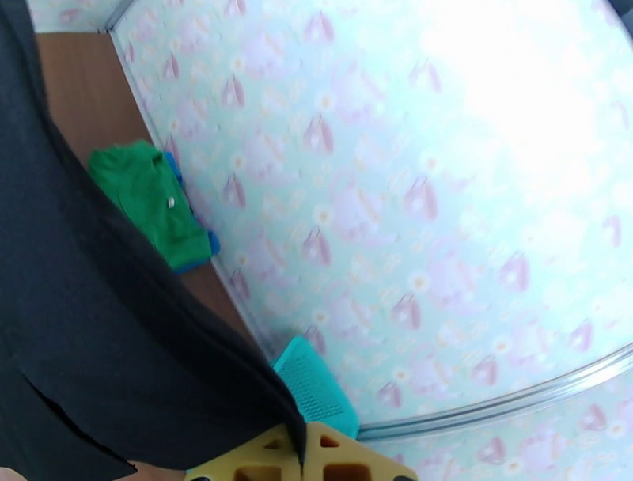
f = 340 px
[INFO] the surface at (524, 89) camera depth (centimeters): 33.9
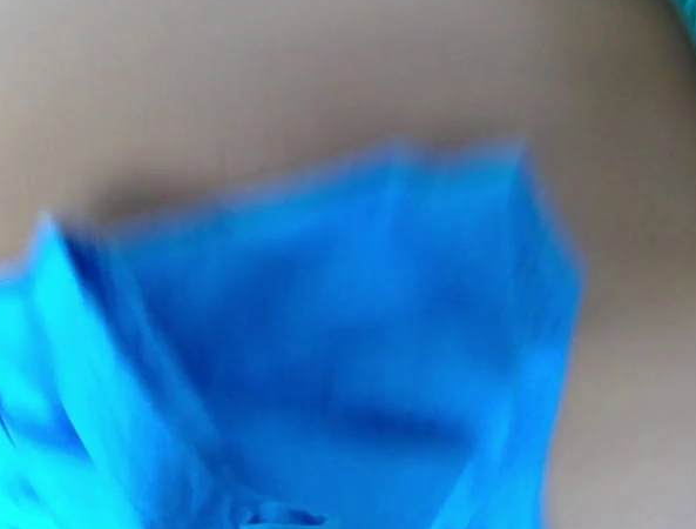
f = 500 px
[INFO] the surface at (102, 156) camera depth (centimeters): 17.3
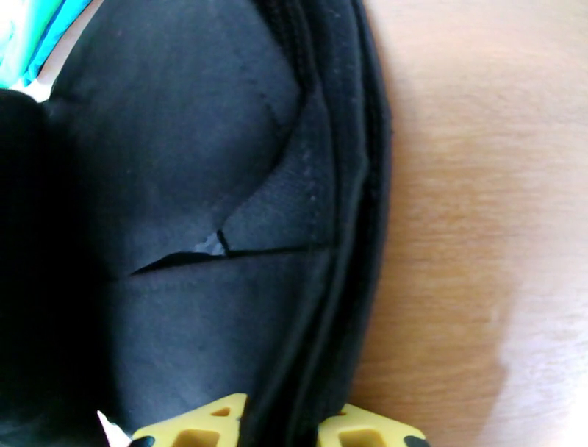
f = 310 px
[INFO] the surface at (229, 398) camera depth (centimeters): 8.1
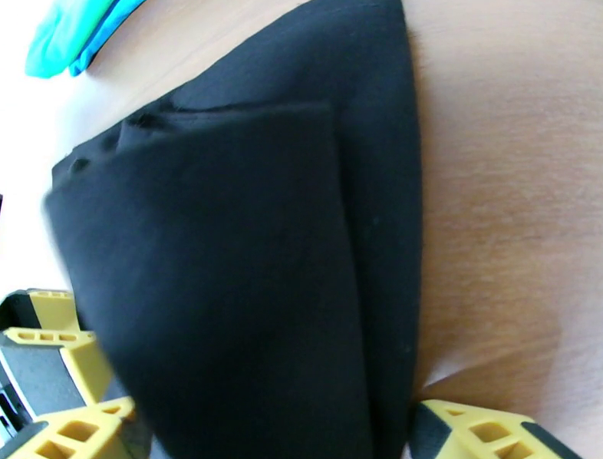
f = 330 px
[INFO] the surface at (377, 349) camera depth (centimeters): 8.0
